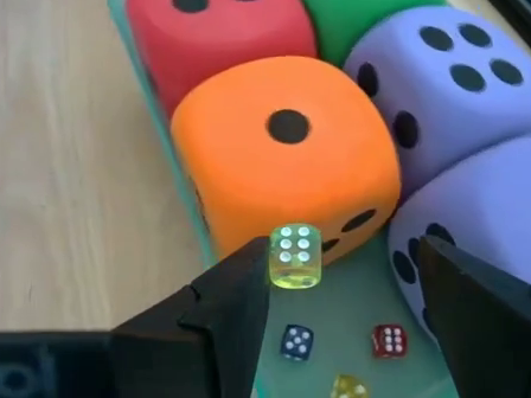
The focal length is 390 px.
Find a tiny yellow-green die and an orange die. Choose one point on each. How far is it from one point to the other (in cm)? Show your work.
Tiny yellow-green die: at (295, 257), depth: about 10.9 cm
Orange die: at (280, 149), depth: about 14.7 cm
Gap across the image: about 3.5 cm
Depth gap = 14.7 - 10.9 = 3.8 cm
Straight-line distance = sqrt(gap across the image^2 + depth gap^2) = sqrt(3.5^2 + 3.8^2) = 5.2 cm
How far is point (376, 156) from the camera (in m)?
0.15
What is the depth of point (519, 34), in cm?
33.2
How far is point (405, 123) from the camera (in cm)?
17.4
